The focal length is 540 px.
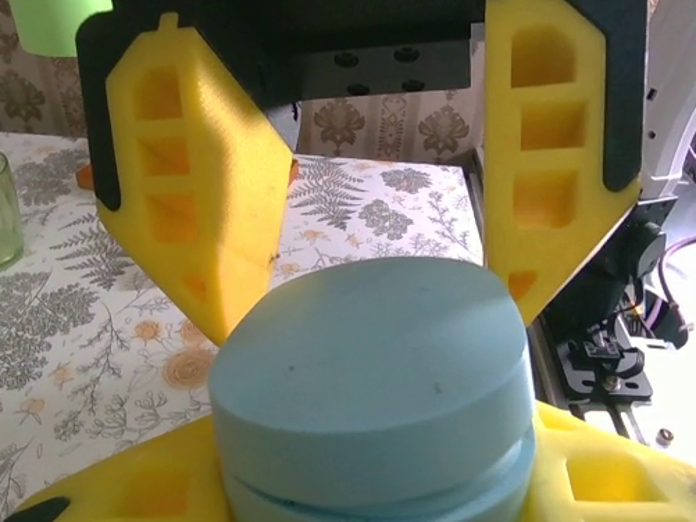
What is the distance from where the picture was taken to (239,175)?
115mm

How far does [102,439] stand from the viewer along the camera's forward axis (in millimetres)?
373

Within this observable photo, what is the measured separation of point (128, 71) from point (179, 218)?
30 mm

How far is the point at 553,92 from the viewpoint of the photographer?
0.087 metres

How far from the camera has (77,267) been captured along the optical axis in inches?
19.75

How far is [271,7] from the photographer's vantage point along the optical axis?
0.122 m

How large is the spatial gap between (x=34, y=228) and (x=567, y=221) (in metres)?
0.568

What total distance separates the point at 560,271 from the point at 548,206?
1.2cm

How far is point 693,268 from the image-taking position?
1.824 feet

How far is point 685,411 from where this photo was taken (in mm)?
413

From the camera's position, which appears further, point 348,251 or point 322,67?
point 348,251

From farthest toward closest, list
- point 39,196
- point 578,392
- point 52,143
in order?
1. point 52,143
2. point 39,196
3. point 578,392

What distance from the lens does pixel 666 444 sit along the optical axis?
0.387m

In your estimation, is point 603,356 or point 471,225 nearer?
point 603,356

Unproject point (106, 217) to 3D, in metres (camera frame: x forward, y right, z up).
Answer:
(0.108, -0.048, 0.009)

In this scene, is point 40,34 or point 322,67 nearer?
point 322,67

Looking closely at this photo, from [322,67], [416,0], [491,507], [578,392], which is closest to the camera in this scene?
[491,507]

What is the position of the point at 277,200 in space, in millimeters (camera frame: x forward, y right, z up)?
(138, -18, 15)

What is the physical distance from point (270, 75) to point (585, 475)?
0.112 metres

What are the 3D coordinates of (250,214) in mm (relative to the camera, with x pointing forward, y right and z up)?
(120, -21, 10)

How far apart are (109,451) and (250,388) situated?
355 millimetres

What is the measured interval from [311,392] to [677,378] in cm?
47.8

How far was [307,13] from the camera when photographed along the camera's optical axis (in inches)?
4.89
